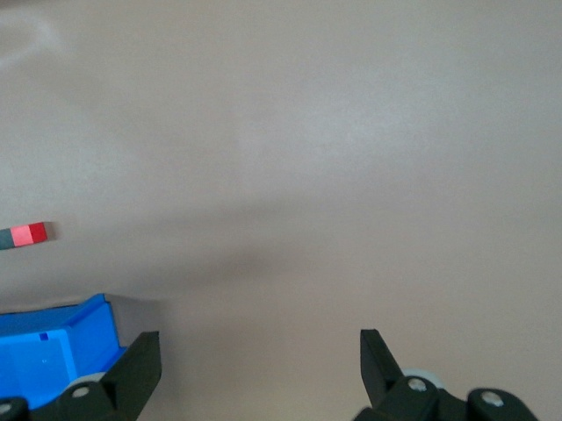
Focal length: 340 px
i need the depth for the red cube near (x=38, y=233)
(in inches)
24.5

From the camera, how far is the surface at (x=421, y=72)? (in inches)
22.6

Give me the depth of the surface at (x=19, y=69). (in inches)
23.7

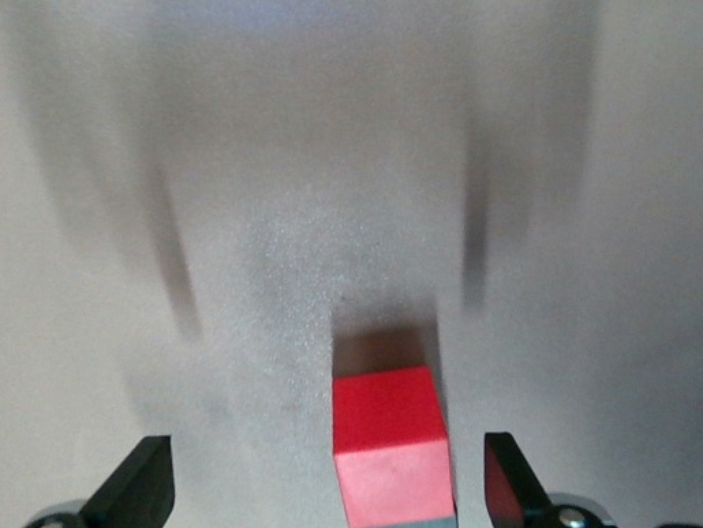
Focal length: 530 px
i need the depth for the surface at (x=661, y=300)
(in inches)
7.2

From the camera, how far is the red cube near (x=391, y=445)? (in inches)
6.3

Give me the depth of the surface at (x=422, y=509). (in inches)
6.7

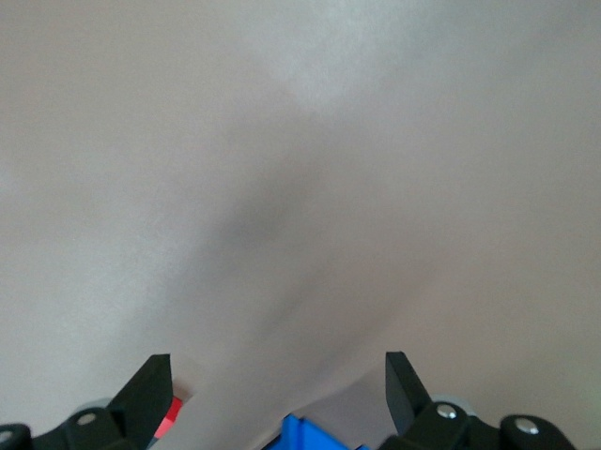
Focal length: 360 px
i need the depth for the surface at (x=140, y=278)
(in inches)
16.9

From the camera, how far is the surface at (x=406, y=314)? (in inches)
17.5

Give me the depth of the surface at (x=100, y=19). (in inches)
13.3

